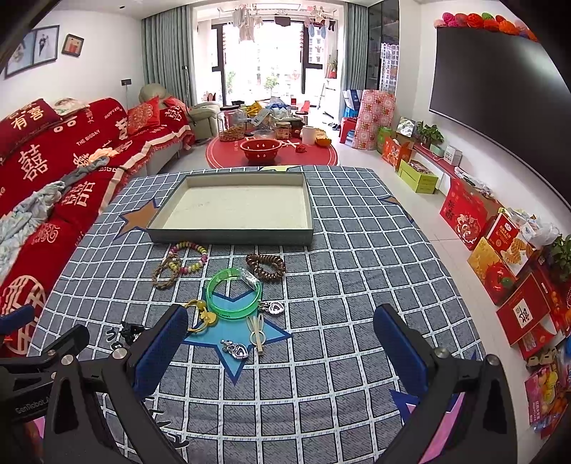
<question>For this image, determine the depth of the spot at pixel column 207, row 151. In inches, please.</question>
<answer>41.2</answer>
<question>How much distance separates the camera from the spot at pixel column 431, row 250 (inches)?</question>
<answer>13.4</answer>
<question>Compute the depth of the spot at pixel column 152, row 162 in camera coordinates. In inches, please.</question>
<answer>55.9</answer>
<question>If you measured straight from the spot at pixel column 403, row 156 to the spot at pixel column 282, row 129 with a ruler, what would you get (inches)?</question>
<answer>57.7</answer>
<question>Give me the depth of the spot at pixel column 168, row 110. In inches, please.</question>
<answer>68.0</answer>
<question>Give the 3D distance separating the spot at pixel column 207, row 151 and the spot at pixel column 152, row 162. In inches, please.</question>
<answer>28.6</answer>
<question>Work out which of the spot at pixel column 282, row 129 and the spot at pixel column 403, row 156 is closer to the camera.</question>
<answer>spot at pixel column 282, row 129</answer>
